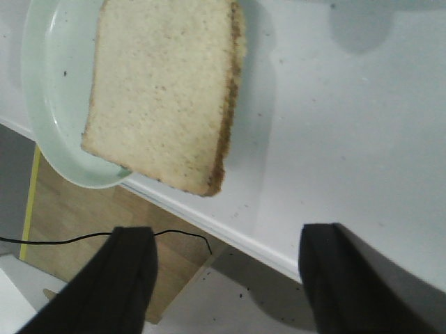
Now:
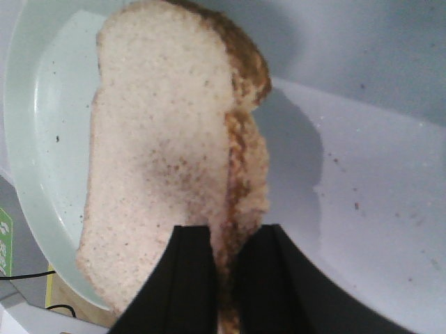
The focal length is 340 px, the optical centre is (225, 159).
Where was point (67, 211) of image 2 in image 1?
[74, 127]
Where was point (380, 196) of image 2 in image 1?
[289, 50]
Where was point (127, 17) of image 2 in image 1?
out of view
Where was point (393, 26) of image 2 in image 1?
out of view
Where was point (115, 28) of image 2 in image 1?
out of view
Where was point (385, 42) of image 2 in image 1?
out of view
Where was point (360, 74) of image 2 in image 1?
out of view
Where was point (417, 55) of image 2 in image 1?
out of view
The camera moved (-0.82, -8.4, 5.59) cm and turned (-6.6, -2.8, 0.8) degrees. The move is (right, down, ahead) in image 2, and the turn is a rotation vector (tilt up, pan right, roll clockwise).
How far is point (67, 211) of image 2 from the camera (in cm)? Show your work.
In image 1: (74, 127)
Lens distortion: small
Without the rotation = (74, 127) rotated by (6.6, 2.8, -0.8) degrees = (90, 90)
Parallax in y = 90 − 211 = -121 px
Pixels from centre = 90 − 159 = -69 px
Depth = (focal length × move down − pixels from centre × move ahead) / parallax = (340 × (-8.4) − (-69) × 5.59) / (-121) = (-2856 − (-385.71)) / (-121) = -2470.29 / (-121) = 20.4 cm
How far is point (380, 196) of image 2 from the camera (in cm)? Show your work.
In image 1: (289, 50)
Lens distortion: small
Without the rotation = (289, 50) rotated by (6.6, 2.8, -0.8) degrees = (308, 2)
Parallax in y = 2 − 196 = -194 px
Pixels from centre = 2 − 159 = -157 px
Depth = (focal length × move down − pixels from centre × move ahead) / parallax = (340 × (-8.4) − (-157) × 5.59) / (-194) = (-2856 − (-877.63)) / (-194) = -1978.37 / (-194) = 10.2 cm
